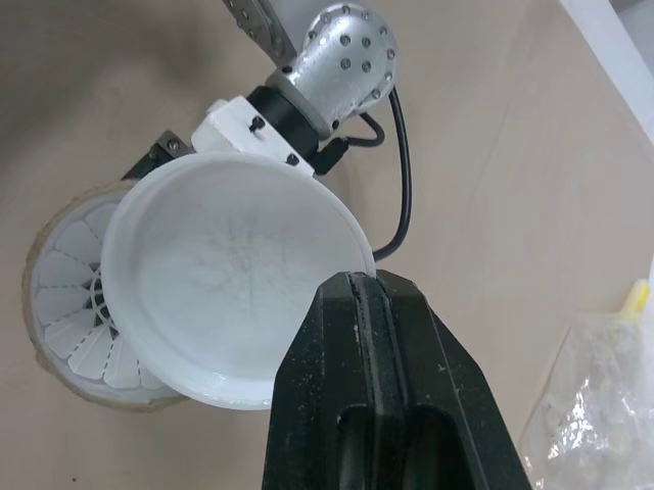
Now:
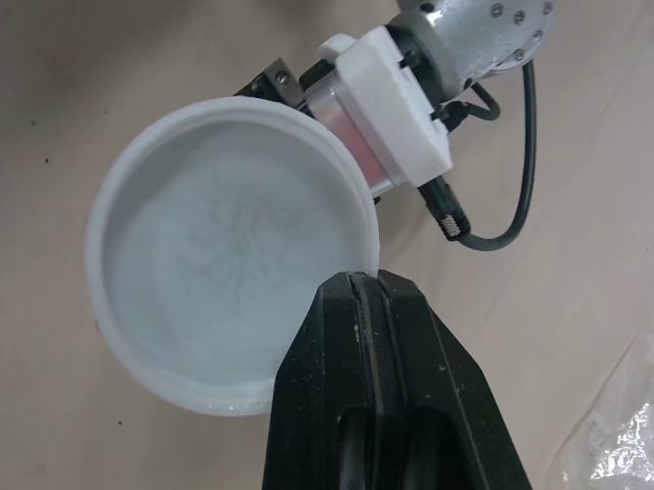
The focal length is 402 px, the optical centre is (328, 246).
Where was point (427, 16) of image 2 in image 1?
[288, 77]
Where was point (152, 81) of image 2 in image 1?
[59, 159]
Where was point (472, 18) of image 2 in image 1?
[325, 73]
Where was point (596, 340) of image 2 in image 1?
[535, 327]
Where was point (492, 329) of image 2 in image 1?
hidden
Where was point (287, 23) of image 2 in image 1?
[182, 90]
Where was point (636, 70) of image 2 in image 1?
[522, 82]
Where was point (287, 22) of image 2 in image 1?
[182, 89]
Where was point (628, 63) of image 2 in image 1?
[514, 77]
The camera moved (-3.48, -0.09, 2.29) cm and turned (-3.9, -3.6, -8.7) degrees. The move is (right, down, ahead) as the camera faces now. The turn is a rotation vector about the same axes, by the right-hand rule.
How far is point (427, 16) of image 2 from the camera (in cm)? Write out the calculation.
Match in image 1: (288, 77)
Lens distortion: small
With the camera's turn undone = (288, 77) rotated by (3.9, 3.6, 8.7) degrees = (341, 42)
Disparity in x = 341 - 427 = -86 px
Pixels from centre = 341 - 328 = 13 px
Depth = (focal length × move right - pixels from centre × move ahead) / disparity = (402 × (-3.48) - 13 × 2.29) / (-86) = (-1398.96 - 29.77) / (-86) = -1428.73 / (-86) = 16.6 cm
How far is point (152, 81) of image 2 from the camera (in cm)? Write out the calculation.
Match in image 1: (59, 159)
Lens distortion: small
With the camera's turn undone = (59, 159) rotated by (3.9, 3.6, 8.7) degrees = (107, 96)
Disparity in x = 107 - 152 = -45 px
Pixels from centre = 107 - 328 = -221 px
Depth = (focal length × move right - pixels from centre × move ahead) / disparity = (402 × (-3.48) - (-221) × 2.29) / (-45) = (-1398.96 - (-506.09)) / (-45) = -892.87 / (-45) = 19.8 cm
